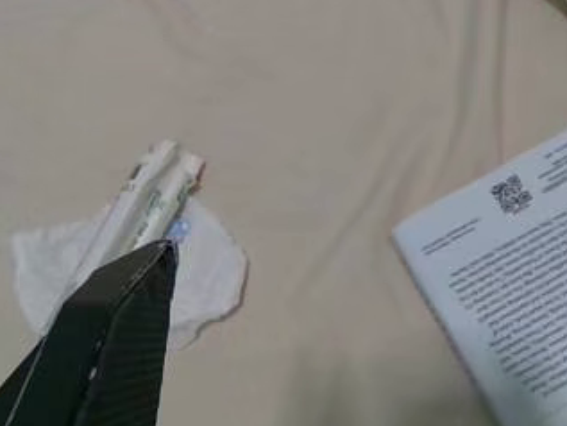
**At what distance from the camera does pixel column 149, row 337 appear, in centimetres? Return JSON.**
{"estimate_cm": 9.8}

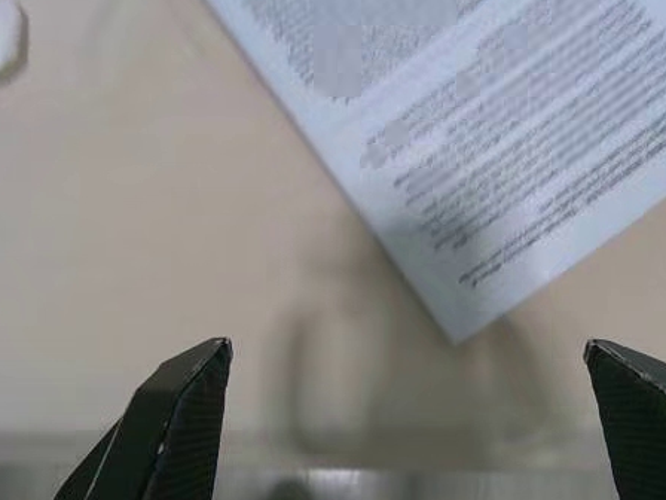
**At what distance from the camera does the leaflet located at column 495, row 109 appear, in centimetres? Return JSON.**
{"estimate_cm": 22.8}

